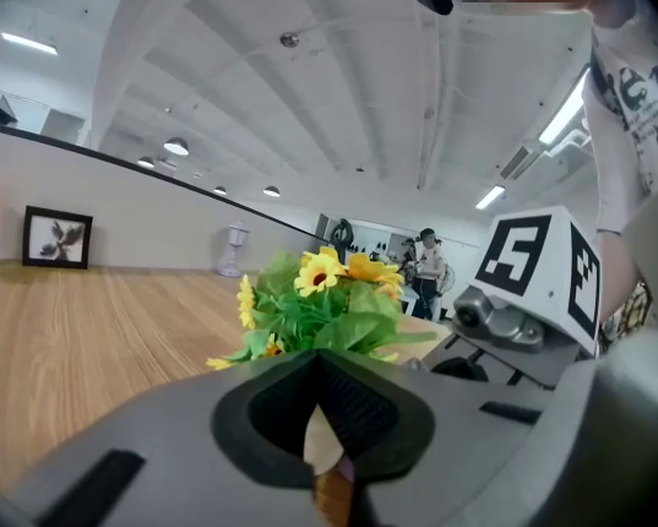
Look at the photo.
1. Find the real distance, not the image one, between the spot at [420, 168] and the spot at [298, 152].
3.21 metres
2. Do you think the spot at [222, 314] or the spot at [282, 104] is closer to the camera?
the spot at [222, 314]
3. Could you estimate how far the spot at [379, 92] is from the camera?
2.28 metres
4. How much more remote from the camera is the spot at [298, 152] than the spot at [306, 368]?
4.47 metres
